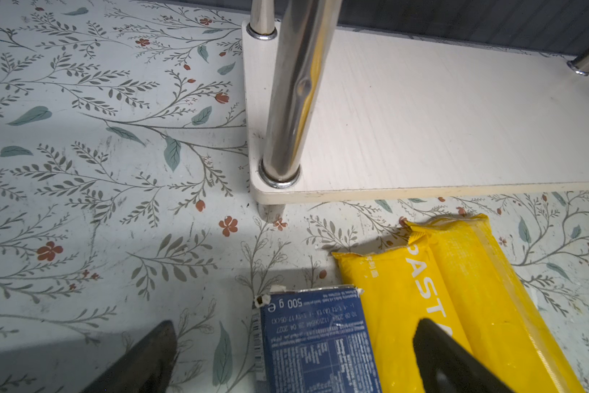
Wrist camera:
The yellow spaghetti bag at pixel (515, 346) right or left of gripper?
=> right
Which direction, right or left, would a robot push the yellow spaghetti bag at pixel (515, 346) to get it to the narrow dark-blue box at pixel (315, 359)?
=> left
Quick check: if the gripper pushes 2 centimeters straight ahead, do the fingertips go beyond the yellow spaghetti bag at pixel (515, 346)?
=> no
